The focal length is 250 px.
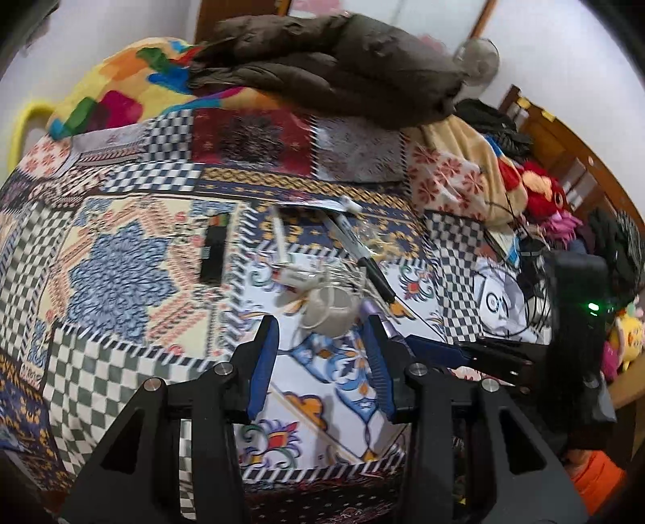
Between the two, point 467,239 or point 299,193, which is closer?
point 299,193

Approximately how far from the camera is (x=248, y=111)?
0.32 metres

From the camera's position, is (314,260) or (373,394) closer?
(373,394)

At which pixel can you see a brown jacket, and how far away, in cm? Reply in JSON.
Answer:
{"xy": [334, 68], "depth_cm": 28.9}

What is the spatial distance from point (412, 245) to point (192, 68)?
1.902ft

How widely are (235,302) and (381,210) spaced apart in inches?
8.40

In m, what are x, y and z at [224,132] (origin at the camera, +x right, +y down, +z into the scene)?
(-0.156, -0.202, 0.335)

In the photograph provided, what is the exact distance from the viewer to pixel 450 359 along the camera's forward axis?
0.523 feet

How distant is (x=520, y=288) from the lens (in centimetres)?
42.4

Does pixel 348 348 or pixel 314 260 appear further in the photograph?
pixel 314 260

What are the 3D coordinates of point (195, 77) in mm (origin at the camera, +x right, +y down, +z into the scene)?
(-282, -403, 383)

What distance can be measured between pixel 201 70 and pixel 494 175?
0.73 m

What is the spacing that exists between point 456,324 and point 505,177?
47.5 cm

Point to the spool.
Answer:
(331,310)

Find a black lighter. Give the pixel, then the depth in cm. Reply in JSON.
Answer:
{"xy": [213, 250], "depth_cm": 21.6}

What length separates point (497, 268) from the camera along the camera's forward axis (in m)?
0.47

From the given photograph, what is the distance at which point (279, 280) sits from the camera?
217mm

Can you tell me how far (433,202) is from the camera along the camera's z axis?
0.36 metres

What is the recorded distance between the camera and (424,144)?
16.31 inches

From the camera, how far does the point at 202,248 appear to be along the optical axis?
0.704 ft
